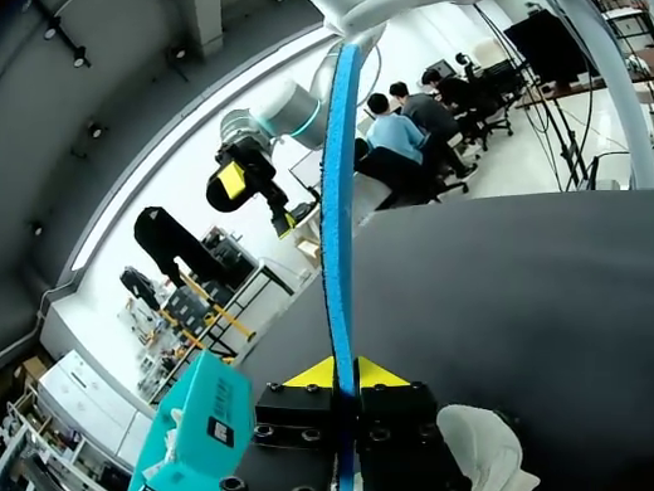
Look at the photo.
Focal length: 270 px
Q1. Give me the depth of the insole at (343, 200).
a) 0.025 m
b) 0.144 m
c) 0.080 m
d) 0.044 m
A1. c

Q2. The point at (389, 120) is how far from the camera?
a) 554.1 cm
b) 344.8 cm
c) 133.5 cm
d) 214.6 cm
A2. d

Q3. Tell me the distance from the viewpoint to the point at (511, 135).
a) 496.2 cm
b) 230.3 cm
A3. b

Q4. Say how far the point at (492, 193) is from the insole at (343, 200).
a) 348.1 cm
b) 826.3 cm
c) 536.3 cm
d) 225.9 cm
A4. d

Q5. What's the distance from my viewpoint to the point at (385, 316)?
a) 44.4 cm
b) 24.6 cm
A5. a

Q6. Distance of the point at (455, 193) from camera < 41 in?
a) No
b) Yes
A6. a

